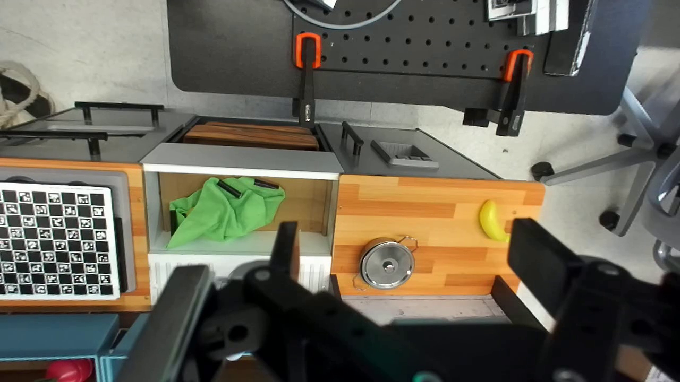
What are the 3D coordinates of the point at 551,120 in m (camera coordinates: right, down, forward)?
(0.695, -0.232, 1.276)

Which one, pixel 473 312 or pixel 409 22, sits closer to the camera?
pixel 409 22

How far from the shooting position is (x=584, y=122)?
1292 millimetres

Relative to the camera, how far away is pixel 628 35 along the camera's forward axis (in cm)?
54.4

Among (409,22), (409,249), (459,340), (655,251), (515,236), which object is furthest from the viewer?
(655,251)

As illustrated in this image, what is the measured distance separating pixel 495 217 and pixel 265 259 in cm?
42.8

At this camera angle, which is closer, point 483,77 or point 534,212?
point 483,77

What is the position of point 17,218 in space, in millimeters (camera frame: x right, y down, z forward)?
(-486, 42, 589)

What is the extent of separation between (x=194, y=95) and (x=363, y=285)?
2.481ft

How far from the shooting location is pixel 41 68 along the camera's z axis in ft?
3.481

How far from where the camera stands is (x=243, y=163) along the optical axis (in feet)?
2.272

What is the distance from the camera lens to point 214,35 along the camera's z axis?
46.9 cm

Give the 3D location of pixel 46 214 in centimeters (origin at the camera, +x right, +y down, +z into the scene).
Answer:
(-44.5, 3.5, 59.3)

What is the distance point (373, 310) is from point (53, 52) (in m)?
1.076

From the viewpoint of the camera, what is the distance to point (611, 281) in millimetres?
110

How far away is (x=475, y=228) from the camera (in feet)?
2.403

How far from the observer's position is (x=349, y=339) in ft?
0.267

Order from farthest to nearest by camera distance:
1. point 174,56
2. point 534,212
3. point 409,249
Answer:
point 534,212
point 409,249
point 174,56

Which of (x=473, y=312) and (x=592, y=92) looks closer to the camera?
(x=592, y=92)

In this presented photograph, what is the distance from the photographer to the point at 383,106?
47.31 inches

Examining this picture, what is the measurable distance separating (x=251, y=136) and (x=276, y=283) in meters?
0.832

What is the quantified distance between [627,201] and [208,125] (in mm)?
1379

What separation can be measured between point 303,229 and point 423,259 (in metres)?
0.251
